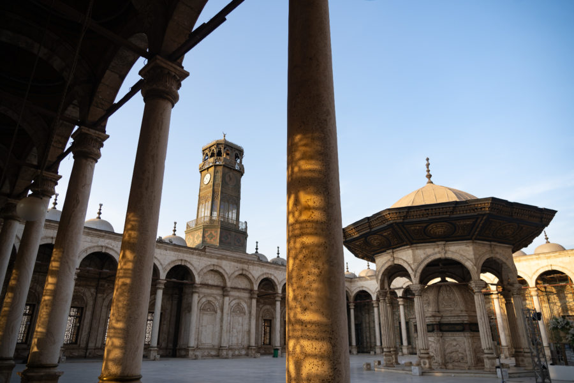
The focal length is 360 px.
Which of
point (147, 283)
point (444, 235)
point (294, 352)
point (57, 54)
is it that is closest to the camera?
point (294, 352)

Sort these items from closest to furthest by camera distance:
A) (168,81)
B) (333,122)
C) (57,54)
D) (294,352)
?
(294,352) < (333,122) < (168,81) < (57,54)

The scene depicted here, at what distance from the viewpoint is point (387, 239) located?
1207 centimetres

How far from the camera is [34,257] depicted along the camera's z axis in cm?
894

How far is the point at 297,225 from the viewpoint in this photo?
2.71 meters

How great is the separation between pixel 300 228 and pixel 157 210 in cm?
295

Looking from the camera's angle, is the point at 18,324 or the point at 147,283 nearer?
the point at 147,283

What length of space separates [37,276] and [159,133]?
1825 cm

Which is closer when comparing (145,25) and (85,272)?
(145,25)

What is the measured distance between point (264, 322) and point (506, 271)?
1914 centimetres

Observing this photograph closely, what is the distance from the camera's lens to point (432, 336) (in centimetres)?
1164

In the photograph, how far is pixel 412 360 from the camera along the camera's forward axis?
18.2 metres

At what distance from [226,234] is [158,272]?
7.75 meters

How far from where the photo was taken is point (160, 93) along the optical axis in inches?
215

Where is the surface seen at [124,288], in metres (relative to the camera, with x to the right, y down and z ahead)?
(-1.97, 1.18, 4.43)

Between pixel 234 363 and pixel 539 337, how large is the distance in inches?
556

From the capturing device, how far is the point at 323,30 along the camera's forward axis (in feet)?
10.5

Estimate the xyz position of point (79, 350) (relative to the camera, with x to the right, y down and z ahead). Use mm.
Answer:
(-10788, 8269, 18953)

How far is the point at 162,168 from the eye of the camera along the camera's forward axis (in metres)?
5.21

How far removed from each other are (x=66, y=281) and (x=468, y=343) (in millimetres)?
10955

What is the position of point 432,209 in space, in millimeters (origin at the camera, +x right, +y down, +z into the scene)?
(4217, 526, 10555)

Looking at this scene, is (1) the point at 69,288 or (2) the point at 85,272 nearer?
(1) the point at 69,288

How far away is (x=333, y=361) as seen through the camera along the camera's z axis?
233cm
